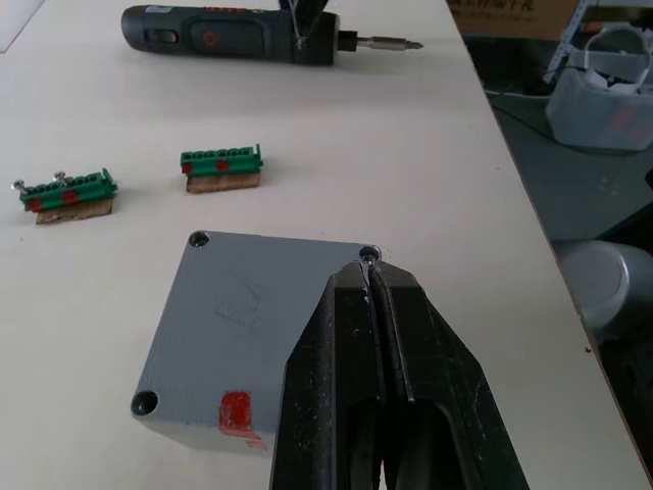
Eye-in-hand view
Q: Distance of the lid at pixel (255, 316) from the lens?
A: About 13.8 centimeters.
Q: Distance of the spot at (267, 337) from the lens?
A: About 13.4 centimeters.
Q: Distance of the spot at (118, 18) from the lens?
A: About 36.1 centimeters.
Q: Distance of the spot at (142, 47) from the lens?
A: About 32.3 centimeters.
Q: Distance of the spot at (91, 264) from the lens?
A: About 21.9 centimeters.
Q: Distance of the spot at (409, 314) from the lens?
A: About 7.0 centimeters.
